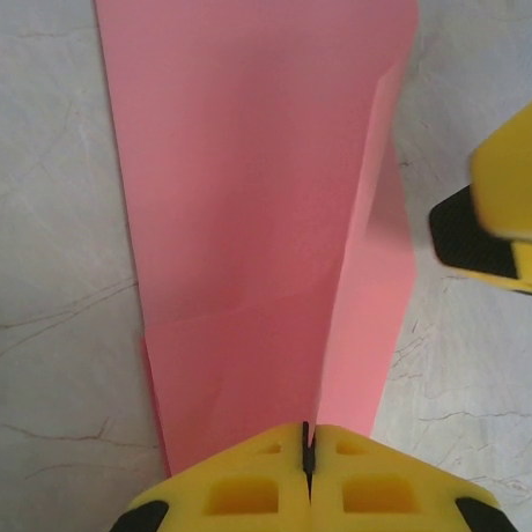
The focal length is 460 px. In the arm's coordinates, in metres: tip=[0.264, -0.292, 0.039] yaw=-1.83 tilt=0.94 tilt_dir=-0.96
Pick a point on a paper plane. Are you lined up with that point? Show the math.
Paper plane: at (245, 220)
Spot straight below the gripper: (250, 440)
Error right in the picture ≈ -0.003 m
Error up in the picture ≈ 0.055 m
Picture right, in the arm's axes = (cos(yaw), sin(yaw)) = (cos(-1.83), sin(-1.83)) = (-0.256, -0.967)
Picture up, in the arm's axes = (-sin(yaw), cos(yaw)) = (0.967, -0.256)
Move = error right × picture right + error up × picture up = -0.003 × (-0.256, -0.967) + 0.055 × (0.967, -0.256) = (0.054, -0.011) m
Target = tip + move = (0.264, -0.292) + (0.054, -0.011) = (0.318, -0.303) m
Length of the move = √(0.054² + (-0.011)²) = 0.055 m
Lined up (within 0.02 m)? 0.055 ≥ 0.02, so no
